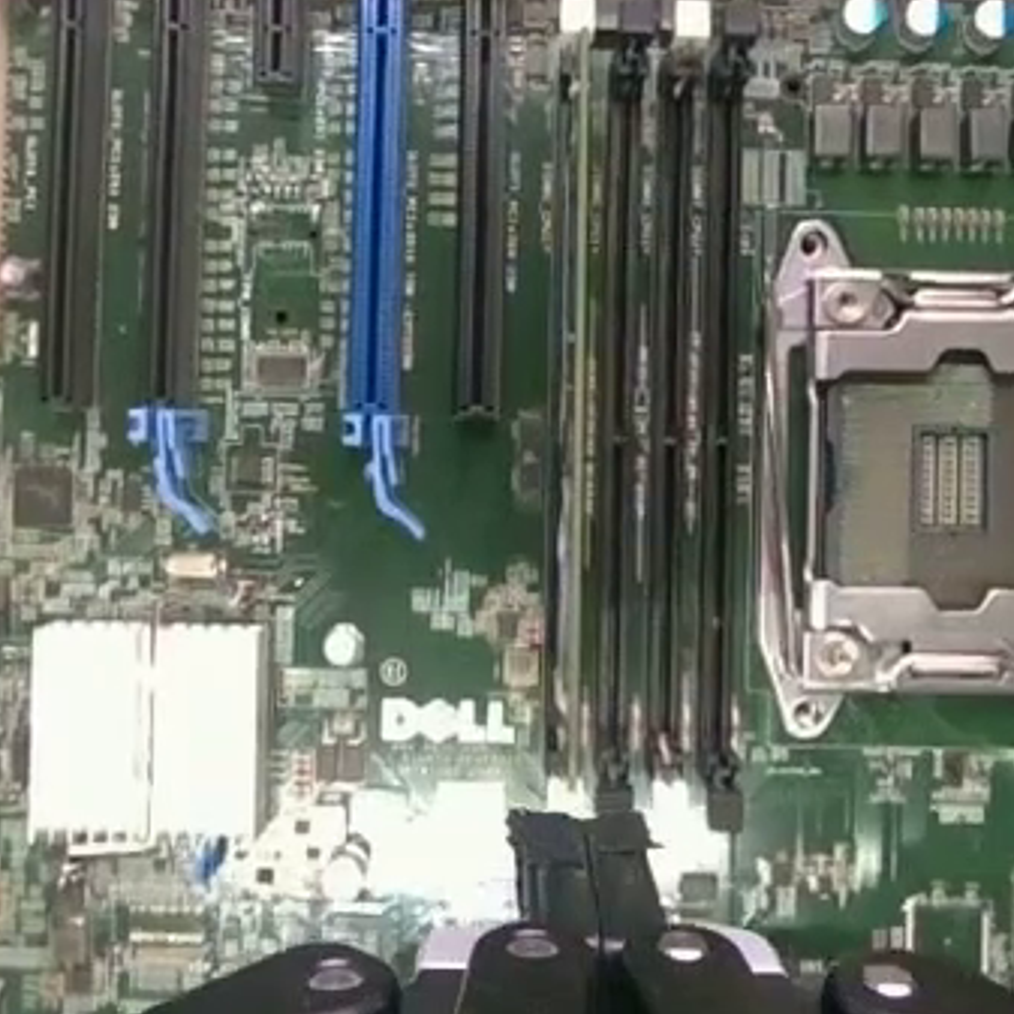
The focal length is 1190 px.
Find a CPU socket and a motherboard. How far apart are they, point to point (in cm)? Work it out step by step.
CPU socket: pixel (958, 528), depth: about 23.6 cm
Motherboard: pixel (669, 278), depth: about 23.8 cm
Difference across the image: about 7.6 cm
Depth difference = 23.8 - 23.6 = 0.2 cm
Straight-line distance = sqrt(difference across the image^2 + depth difference^2) = sqrt(7.6^2 + 0.2^2) = 7.6 cm
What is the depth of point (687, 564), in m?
0.236
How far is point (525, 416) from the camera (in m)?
0.239
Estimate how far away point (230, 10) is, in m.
0.242
